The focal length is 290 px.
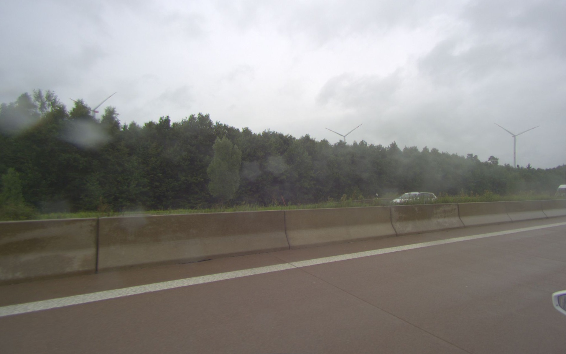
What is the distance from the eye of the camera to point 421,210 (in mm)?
9059

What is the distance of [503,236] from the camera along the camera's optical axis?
8067 mm

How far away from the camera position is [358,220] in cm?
767

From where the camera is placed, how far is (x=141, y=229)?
5.00 metres

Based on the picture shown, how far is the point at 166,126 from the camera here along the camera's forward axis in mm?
53898

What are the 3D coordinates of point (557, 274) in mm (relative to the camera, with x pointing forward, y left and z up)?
(4824, -4529, -1517)

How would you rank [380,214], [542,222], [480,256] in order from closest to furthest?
[480,256], [380,214], [542,222]

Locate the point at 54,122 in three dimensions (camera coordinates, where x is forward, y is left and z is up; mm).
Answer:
(45110, 35819, 8408)

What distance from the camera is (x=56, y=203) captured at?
42.1 metres

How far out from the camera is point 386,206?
8252 mm

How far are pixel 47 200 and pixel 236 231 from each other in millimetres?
46807

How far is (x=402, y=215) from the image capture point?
8.59 meters

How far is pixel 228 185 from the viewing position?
37.4m

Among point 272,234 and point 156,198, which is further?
point 156,198

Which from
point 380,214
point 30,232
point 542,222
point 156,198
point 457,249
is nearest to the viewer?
point 30,232

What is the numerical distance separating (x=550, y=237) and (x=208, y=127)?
53.3 metres

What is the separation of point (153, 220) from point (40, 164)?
162 feet

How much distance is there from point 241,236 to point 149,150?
160 ft

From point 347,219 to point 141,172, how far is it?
47032mm

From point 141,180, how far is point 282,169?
2497cm

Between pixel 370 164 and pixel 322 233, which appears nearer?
pixel 322 233

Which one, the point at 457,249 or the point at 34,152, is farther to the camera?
the point at 34,152

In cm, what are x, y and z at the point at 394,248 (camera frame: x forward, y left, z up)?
(642, -241, -148)
